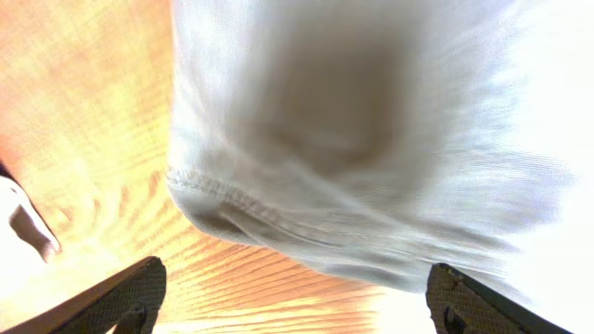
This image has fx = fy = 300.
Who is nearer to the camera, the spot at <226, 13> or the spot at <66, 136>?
spot at <226, 13>

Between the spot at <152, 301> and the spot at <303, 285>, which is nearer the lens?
spot at <152, 301>

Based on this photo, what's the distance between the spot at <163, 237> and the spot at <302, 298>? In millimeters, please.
109

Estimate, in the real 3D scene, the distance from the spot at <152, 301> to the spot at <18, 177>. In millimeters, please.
226

